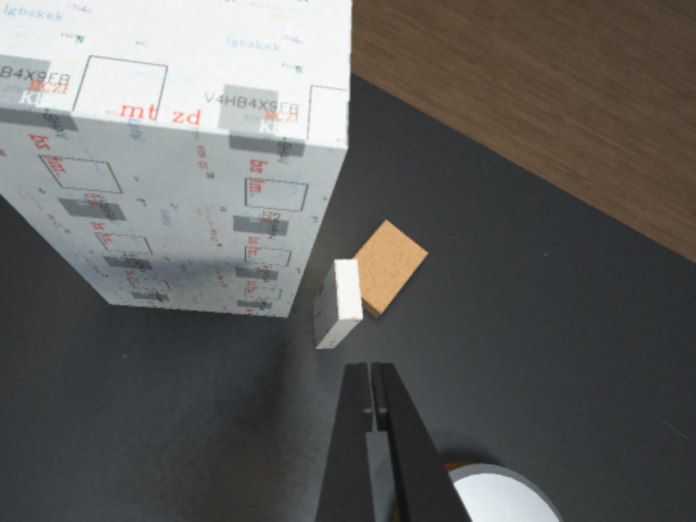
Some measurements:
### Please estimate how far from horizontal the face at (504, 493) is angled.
0°

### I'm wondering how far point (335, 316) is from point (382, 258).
3 in

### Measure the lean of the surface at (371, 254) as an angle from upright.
90°

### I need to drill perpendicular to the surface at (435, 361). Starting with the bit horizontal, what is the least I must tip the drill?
90°

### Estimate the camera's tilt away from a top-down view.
22°

